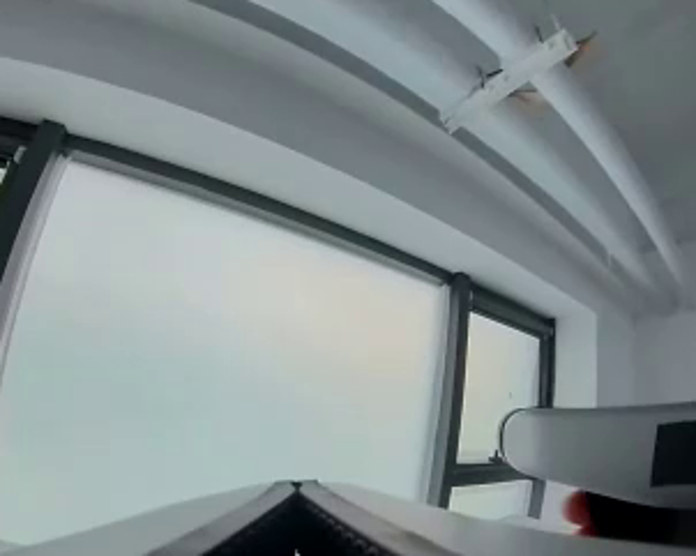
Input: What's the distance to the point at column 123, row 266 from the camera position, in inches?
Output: 34.2
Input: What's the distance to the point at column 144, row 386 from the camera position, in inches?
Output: 32.7
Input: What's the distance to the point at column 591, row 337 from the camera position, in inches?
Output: 68.5
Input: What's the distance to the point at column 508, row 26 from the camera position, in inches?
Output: 26.9
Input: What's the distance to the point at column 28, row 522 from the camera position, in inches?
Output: 21.9
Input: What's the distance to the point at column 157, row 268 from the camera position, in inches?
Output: 36.4
